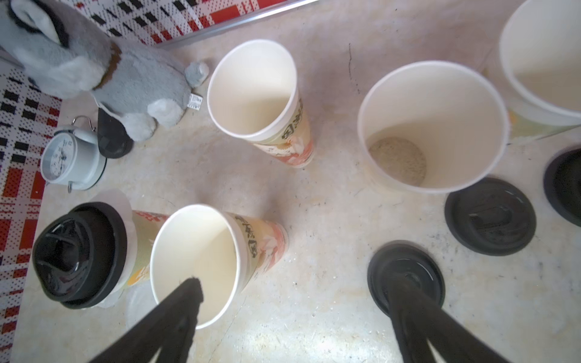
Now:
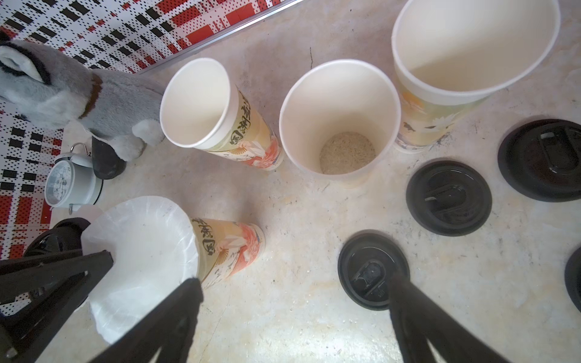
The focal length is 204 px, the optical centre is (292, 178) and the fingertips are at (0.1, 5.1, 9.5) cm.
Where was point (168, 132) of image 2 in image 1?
[216, 118]
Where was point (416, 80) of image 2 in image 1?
[525, 92]
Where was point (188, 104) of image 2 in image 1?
[240, 88]
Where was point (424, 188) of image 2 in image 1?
[468, 203]
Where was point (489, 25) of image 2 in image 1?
out of view
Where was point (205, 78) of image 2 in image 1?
[264, 61]
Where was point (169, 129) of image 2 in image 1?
[216, 114]
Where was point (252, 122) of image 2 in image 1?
[302, 117]
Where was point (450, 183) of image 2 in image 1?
[495, 201]
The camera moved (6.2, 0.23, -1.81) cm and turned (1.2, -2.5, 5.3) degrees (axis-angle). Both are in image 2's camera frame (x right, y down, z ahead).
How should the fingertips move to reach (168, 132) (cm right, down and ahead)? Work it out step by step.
In image 1: (216, 118)
Lens distortion: small
With the camera's turn undone = (216, 118) rotated by (-1.2, 2.5, -5.3) degrees = (221, 130)
Disparity in x = 221 - 168 = 53 px
Pixels from centre = 221 - 292 = -71 px
Depth = (focal length * move right - pixels from centre * move ahead) / disparity = (204 * 6.2 - (-71) * (-1.81)) / 53 = (1264.8 - 128.51) / 53 = 1136.29 / 53 = 21.4 cm
Right of the camera ≈ -13.1 cm
Down from the camera ≈ -4.5 cm
Offset = (right, down, depth) - fingertips = (-13.1, -4.5, 21.4) - (0.1, 5.1, 9.5) = (-13.2, -9.6, 11.9) cm
Would closing now pinch that exact spot? no
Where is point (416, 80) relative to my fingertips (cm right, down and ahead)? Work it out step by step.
In image 1: (525, 92)
Lens distortion: small
With the camera's turn undone = (525, 92) rotated by (-1.2, 2.5, -5.3) degrees = (535, 70)
Disparity in x = 535 - 416 = 119 px
Pixels from centre = 535 - 292 = 243 px
Depth = (focal length * move right - pixels from centre * move ahead) / disparity = (204 * 6.2 - 243 * (-1.81)) / 119 = (1264.8 - (-439.83)) / 119 = 1704.63 / 119 = 14.3 cm
Right of the camera ≈ 8.8 cm
Down from the camera ≈ -6.4 cm
Offset = (right, down, depth) - fingertips = (8.8, -6.4, 14.3) - (0.1, 5.1, 9.5) = (8.7, -11.5, 4.8) cm
Would closing now pinch that exact spot? no
